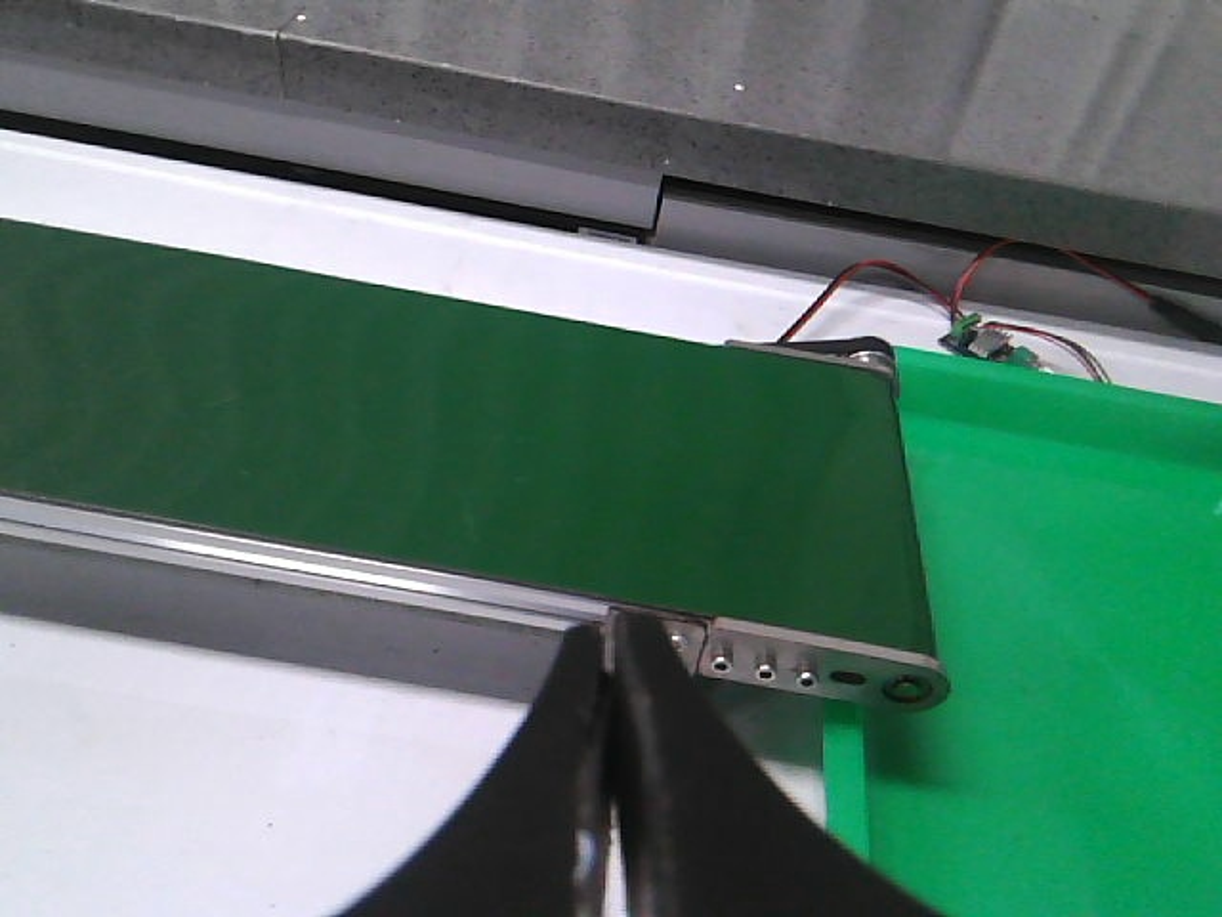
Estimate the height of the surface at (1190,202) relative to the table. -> 0.089 m
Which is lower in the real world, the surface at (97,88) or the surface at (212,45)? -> the surface at (97,88)
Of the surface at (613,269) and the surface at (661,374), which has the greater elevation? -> the surface at (661,374)
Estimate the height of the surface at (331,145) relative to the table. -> 0.028 m
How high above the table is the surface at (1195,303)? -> 0.023 m
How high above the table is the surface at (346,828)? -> 0.000 m
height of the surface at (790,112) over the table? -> 0.089 m
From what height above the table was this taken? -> 0.315 m
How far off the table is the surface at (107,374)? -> 0.069 m
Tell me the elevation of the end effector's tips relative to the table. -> 0.212 m
